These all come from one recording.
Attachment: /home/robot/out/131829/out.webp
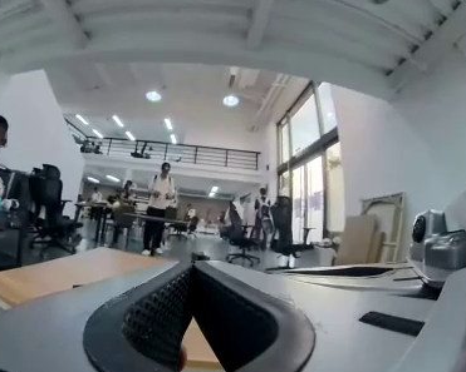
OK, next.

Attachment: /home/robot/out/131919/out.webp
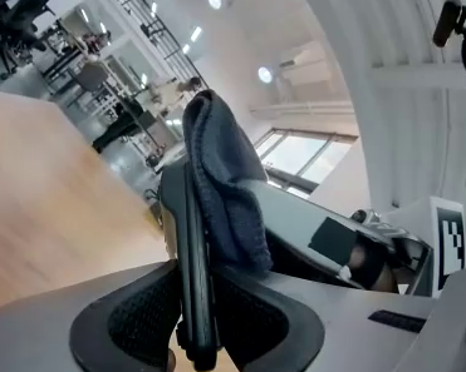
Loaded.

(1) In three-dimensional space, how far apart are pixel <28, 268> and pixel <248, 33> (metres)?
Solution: About 7.09 meters.
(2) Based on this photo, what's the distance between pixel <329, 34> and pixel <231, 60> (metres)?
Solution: Looks like 5.69 meters.
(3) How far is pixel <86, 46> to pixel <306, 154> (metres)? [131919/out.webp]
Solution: I get 5.38 meters.
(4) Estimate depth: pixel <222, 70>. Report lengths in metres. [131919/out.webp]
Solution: 6.15 meters or so.
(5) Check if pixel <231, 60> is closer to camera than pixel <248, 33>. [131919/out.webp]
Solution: no
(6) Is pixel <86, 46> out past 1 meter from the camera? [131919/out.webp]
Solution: yes
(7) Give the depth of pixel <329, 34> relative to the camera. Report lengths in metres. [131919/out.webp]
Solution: Depth: 1.33 meters.
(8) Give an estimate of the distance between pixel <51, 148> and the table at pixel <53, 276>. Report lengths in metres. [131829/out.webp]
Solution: The distance is about 4.32 meters.
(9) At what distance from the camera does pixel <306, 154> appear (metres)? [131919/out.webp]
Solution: 5.10 meters.
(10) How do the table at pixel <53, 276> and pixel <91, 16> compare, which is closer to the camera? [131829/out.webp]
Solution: The table at pixel <53, 276> is the nearer one.
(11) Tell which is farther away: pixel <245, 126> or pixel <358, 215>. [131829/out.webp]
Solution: Pixel <245, 126>, by depth.
